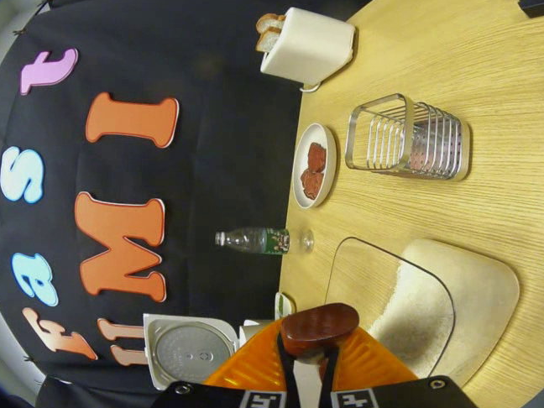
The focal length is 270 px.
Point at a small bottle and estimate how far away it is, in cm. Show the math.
Pixel: (271, 241)
Opposite edges: (215, 238), (312, 243)
Size in the image = √((312 − 215)² + (243 − 238)²) = 97 px
Real size ≈ 21.6 cm
Depth = focal length × real size / size in the image = 270 × 21.6 / 97 = 60.1 cm
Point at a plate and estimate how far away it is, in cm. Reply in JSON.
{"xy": [316, 134], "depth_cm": 59.8}
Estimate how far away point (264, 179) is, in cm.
81.8
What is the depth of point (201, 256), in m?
0.761
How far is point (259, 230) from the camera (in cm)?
56.8
